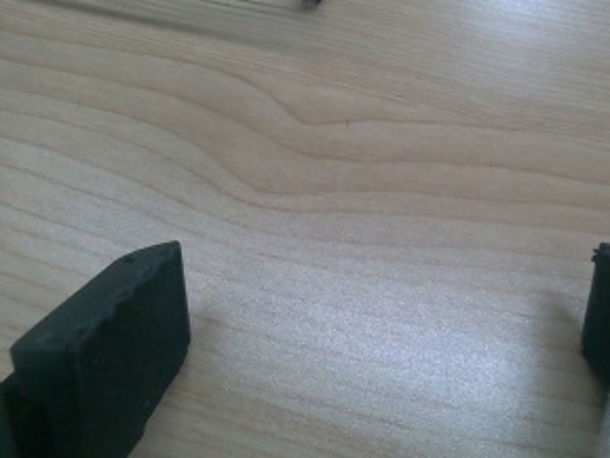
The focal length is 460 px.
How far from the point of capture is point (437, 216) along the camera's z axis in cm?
11.3

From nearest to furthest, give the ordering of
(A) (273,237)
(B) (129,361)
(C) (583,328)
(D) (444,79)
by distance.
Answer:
1. (B) (129,361)
2. (C) (583,328)
3. (A) (273,237)
4. (D) (444,79)

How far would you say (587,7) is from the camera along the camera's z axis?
0.14m

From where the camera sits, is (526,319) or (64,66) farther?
(64,66)

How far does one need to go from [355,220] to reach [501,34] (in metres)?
0.08

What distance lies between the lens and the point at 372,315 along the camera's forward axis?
103mm

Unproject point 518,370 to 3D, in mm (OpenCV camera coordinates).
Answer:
(46, 30, 94)

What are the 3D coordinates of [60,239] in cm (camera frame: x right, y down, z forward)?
(-6.0, 0.3, 11.8)

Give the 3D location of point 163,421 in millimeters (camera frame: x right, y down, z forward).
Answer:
(-29, 39, 96)

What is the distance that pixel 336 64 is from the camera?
0.14 metres

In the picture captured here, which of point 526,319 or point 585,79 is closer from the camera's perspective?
point 526,319

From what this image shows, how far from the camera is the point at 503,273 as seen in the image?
0.10 meters

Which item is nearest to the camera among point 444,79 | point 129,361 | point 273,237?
point 129,361

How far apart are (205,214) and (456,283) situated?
64 mm

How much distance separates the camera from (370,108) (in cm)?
13.1

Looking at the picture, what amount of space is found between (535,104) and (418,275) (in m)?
0.07

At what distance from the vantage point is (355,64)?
0.14 meters

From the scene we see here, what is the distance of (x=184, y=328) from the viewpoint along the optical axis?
0.09 m

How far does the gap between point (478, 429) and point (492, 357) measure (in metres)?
0.01

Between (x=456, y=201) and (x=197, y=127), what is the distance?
0.07 m

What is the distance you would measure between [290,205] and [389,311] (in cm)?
3.7

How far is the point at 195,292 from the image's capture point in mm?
109
